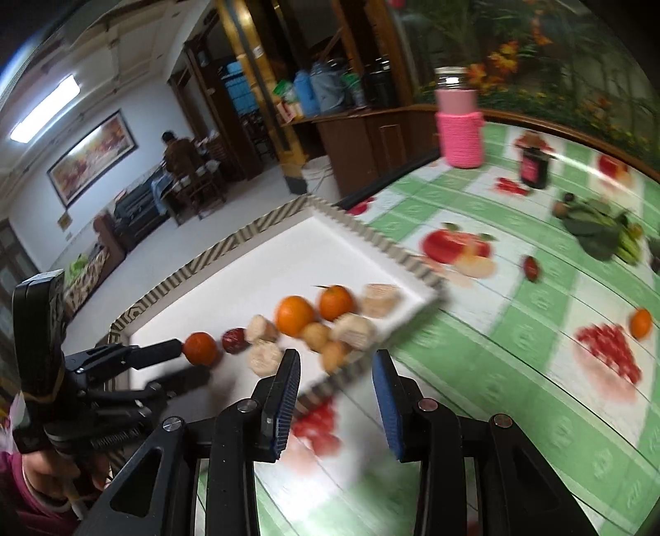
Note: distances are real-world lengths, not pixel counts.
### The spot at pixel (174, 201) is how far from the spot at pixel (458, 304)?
385.7 centimeters

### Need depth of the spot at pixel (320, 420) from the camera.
17.0 centimeters

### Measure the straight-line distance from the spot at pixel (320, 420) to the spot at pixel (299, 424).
1.7 centimeters

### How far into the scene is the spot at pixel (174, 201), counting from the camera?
295.3 centimeters

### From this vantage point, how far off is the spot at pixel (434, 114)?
98.1 centimeters

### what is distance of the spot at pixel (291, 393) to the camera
9.6 centimeters

